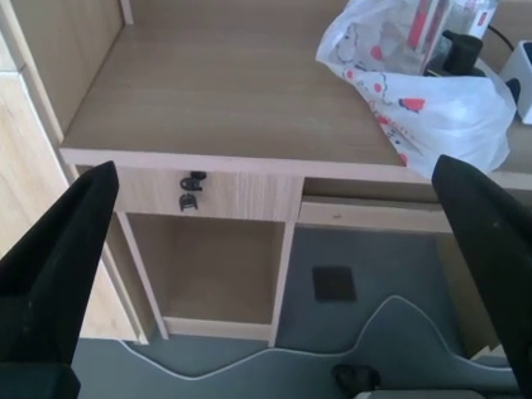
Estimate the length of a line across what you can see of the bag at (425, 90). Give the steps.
Physical size ~ 30.3 cm
Endpoints: (349, 1), (493, 168)
Size in the image = sqrt((493 - 349)**2 + (168 - 1)**2) = 221 px
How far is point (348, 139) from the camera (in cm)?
54.2
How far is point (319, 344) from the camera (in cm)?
102.9
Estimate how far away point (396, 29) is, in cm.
61.2
